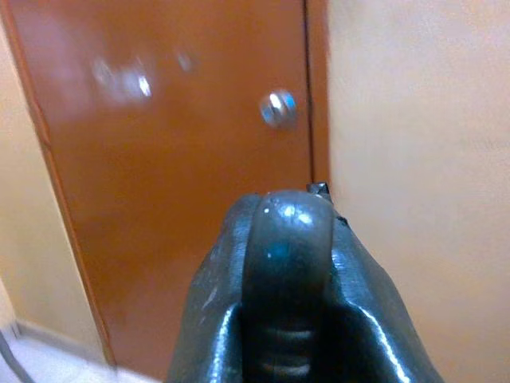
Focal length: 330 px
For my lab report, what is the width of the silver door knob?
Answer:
~0.070m
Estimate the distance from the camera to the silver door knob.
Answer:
~0.614m
